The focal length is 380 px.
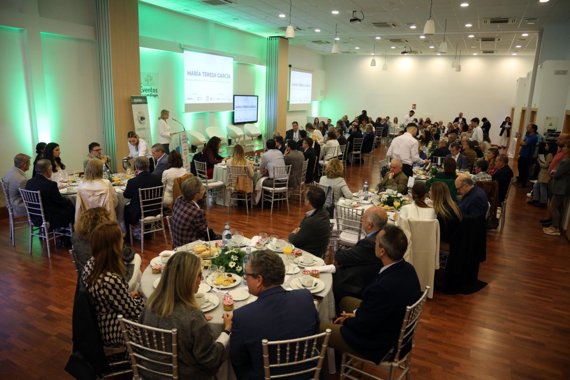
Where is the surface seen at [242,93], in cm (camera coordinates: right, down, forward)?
(-158, -360, 1413)

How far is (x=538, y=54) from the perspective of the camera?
1175 cm

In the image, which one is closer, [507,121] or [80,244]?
[80,244]

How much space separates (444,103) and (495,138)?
3.01m

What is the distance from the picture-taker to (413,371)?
3.18 metres

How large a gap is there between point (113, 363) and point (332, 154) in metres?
8.47

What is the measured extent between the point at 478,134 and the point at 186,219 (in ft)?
35.2

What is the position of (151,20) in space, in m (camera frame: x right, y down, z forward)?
(-3.46, -4.41, 9.87)

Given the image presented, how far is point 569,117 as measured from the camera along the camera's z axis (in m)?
8.66

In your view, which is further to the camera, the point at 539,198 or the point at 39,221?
the point at 539,198

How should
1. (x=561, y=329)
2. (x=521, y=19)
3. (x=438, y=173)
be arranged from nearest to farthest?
(x=561, y=329) < (x=438, y=173) < (x=521, y=19)

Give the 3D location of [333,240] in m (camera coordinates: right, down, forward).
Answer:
(0.69, 0.73, 5.46)

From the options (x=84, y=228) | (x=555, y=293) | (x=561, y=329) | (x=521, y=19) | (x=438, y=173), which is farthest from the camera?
(x=521, y=19)

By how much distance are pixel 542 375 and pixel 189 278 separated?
3.12m

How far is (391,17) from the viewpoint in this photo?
10141 millimetres

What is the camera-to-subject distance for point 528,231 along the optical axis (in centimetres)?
689

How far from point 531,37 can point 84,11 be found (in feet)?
43.4

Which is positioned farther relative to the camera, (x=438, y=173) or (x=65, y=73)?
(x=65, y=73)

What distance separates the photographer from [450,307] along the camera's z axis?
14.1 feet

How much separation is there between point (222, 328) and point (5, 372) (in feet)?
6.47

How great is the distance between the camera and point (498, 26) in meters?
10.9

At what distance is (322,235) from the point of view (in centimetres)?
371

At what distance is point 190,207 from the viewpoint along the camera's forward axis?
392 cm
